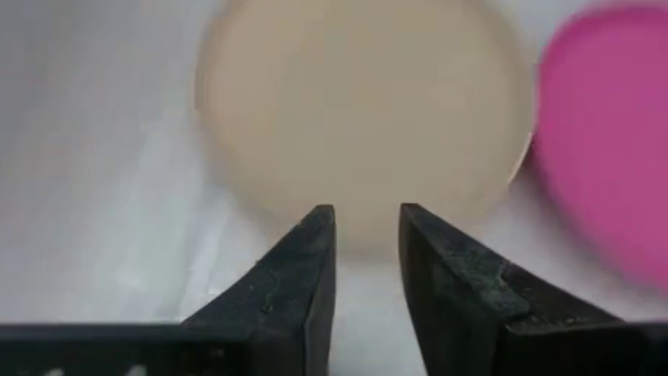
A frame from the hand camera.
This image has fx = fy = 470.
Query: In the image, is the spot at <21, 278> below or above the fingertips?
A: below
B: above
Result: A: below
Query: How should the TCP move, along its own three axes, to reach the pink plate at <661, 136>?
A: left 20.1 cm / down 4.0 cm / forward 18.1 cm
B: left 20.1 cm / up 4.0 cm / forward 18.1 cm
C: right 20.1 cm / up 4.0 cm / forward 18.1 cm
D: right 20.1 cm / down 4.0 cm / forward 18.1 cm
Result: D: right 20.1 cm / down 4.0 cm / forward 18.1 cm
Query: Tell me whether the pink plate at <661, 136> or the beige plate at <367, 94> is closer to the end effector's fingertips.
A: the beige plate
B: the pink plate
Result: A: the beige plate
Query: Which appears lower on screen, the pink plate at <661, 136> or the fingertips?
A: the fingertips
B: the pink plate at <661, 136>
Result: A: the fingertips
